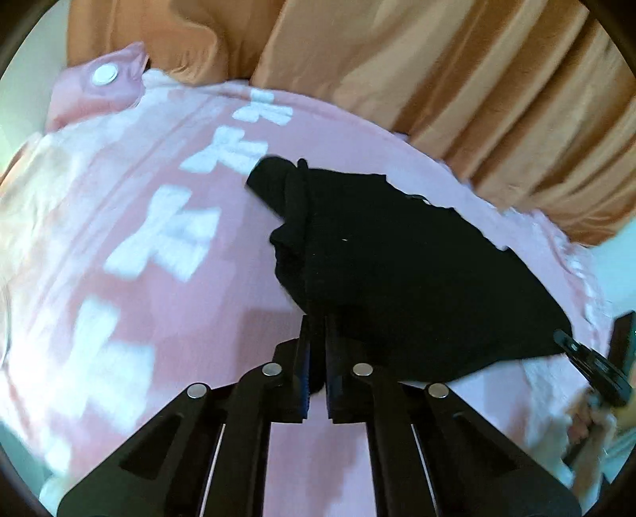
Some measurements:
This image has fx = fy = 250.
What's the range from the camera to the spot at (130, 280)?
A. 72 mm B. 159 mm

B.

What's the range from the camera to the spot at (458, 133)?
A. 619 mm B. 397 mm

B.

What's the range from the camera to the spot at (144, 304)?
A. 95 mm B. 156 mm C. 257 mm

B.

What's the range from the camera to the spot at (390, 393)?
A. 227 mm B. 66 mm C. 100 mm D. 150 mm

B.

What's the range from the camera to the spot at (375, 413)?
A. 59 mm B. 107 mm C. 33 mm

A.

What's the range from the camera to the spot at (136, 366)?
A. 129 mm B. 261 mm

A.

